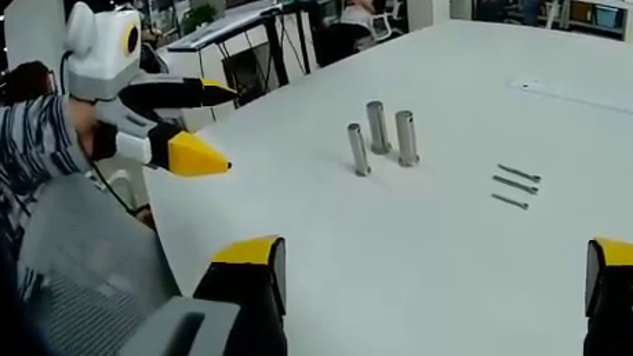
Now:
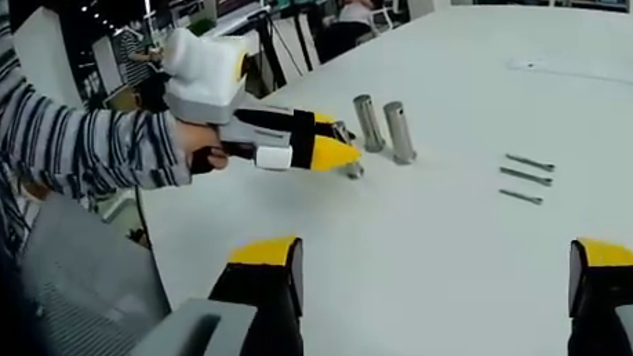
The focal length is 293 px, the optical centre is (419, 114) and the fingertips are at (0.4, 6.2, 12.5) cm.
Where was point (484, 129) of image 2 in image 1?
[480, 140]
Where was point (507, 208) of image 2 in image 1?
[497, 213]
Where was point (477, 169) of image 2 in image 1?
[472, 175]
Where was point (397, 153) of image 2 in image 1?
[402, 157]
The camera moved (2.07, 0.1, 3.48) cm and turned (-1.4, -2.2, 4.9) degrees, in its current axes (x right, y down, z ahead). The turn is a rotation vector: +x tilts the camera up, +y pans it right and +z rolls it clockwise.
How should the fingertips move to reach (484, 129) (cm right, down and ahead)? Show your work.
Same point in image 1: (480, 140)
Lens distortion: small
Corrected for the turn = (480, 140) rotated by (1.4, 2.2, -4.9) degrees = (493, 127)
Disparity in x = 493 - 484 = 9 px, too small to triangulate
Estimated depth ≈ 33.4 cm
Right of the camera = (x - centre x) × depth / focal length = (484 - 419) × 33.4 / 293 = 7.4 cm
Down from the camera = (y - centre y) × depth / focal length = (129 - 114) × 33.4 / 293 = 1.7 cm
Offset = (right, down, depth) - fingertips = (7.4, 1.7, 33.4) - (0.4, 6.2, 12.5) = (7.0, -4.5, 20.9) cm
Would the fingertips close on that exact spot? no
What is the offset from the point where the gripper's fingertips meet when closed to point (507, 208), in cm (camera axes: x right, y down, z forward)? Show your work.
Same point in image 1: (497, 213)
Lens distortion: small
Corrected for the turn = (497, 213) rotated by (1.4, 2.2, -4.9) degrees = (516, 199)
Disparity in x = 516 - 507 = 9 px, too small to triangulate
Estimated depth ≈ 22.5 cm
Right of the camera ≈ 7.2 cm
Down from the camera ≈ 7.8 cm
Offset = (right, down, depth) - fingertips = (7.2, 7.8, 22.5) - (0.4, 6.2, 12.5) = (6.8, 1.6, 10.0) cm
Would the fingertips close on that exact spot? no
